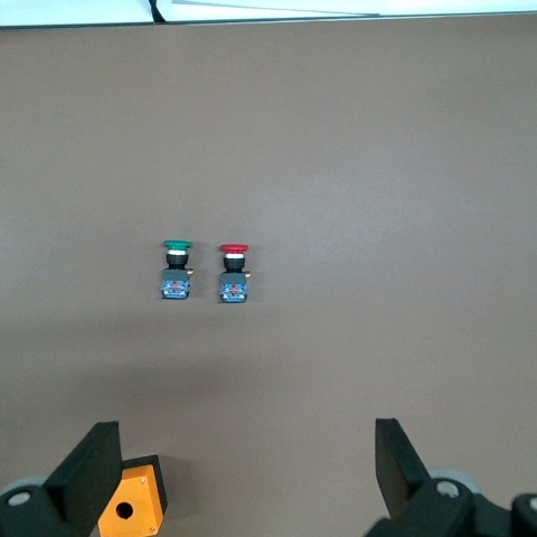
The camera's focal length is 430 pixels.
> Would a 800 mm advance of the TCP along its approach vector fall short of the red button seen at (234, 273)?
no
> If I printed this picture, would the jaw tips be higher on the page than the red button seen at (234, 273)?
no
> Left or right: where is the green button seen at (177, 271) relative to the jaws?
left
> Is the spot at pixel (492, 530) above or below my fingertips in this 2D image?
below
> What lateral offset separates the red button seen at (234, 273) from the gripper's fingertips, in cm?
left: 4.2 cm
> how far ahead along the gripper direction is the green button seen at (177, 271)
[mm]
421 mm
